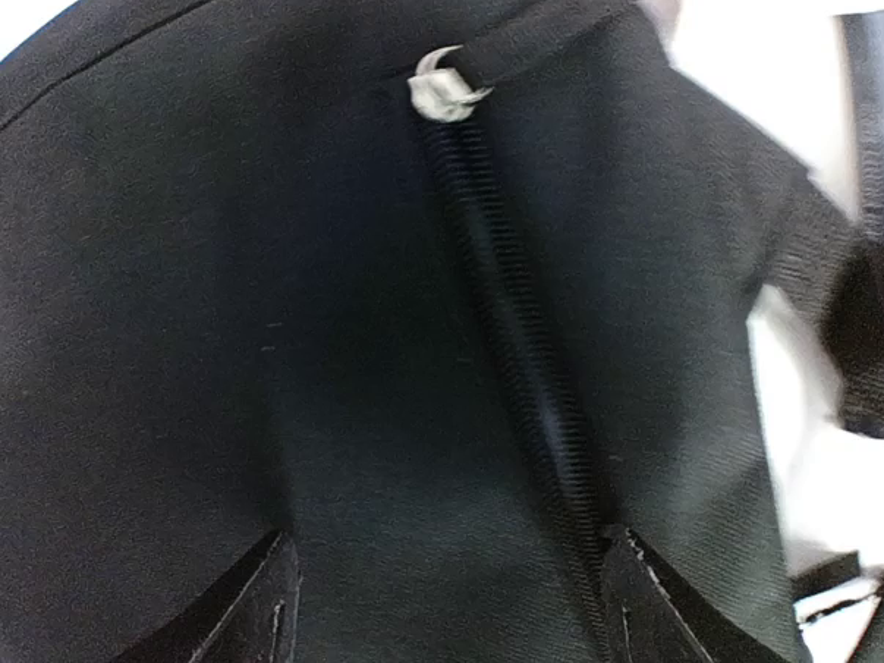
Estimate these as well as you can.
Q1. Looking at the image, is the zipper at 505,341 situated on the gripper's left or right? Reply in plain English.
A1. Measured against the claw, the zipper at 505,341 lies right.

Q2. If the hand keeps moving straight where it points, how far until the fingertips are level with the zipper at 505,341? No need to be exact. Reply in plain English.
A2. The forward distance from the fingertips along the approach axis to the zipper at 505,341 is 32mm.

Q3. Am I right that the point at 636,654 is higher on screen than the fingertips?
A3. No.

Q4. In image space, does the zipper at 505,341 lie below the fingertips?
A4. No.

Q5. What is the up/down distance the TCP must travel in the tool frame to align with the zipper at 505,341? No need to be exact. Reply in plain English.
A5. Aligning the fingers with the zipper at 505,341, as seen in the wrist camera, takes a vertical move of 33mm up.

